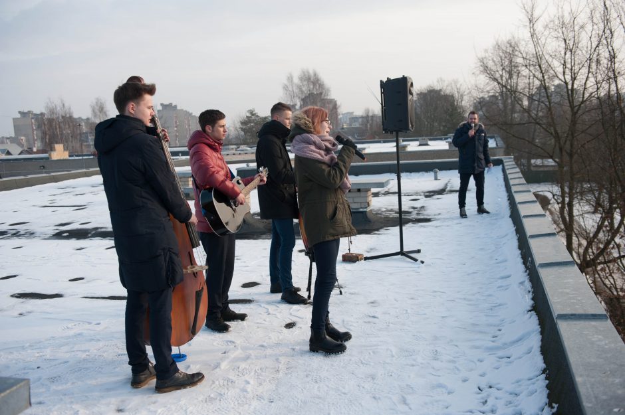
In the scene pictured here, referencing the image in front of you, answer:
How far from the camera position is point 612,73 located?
14828 millimetres

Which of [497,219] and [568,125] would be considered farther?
[568,125]

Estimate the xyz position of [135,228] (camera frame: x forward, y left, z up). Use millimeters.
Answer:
(3182, 1071, -129)

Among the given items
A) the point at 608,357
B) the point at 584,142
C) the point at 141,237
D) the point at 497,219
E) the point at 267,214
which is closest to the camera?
the point at 608,357

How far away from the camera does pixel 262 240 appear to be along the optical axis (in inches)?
361

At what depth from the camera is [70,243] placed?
9.68 meters

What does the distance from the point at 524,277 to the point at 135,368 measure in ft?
12.6

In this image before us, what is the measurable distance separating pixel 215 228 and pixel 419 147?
3183 cm

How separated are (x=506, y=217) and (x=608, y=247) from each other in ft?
26.1

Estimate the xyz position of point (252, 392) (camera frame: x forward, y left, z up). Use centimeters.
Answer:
(347, 39, -122)

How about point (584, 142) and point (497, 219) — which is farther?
point (584, 142)

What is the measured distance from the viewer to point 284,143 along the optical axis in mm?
5215

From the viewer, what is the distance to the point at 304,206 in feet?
13.0

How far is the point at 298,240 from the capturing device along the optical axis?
344 inches

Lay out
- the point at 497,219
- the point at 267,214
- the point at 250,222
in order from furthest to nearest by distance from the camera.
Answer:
the point at 250,222 → the point at 497,219 → the point at 267,214

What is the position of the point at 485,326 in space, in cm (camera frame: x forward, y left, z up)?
(446, -147, -101)

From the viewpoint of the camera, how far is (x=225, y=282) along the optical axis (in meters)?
4.70

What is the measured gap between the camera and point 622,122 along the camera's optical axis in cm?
1407

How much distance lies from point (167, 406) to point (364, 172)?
56.2ft

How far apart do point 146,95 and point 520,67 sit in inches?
940

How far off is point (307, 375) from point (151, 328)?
3.68 feet

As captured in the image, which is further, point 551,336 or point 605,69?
point 605,69

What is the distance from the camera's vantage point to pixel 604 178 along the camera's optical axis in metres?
16.3
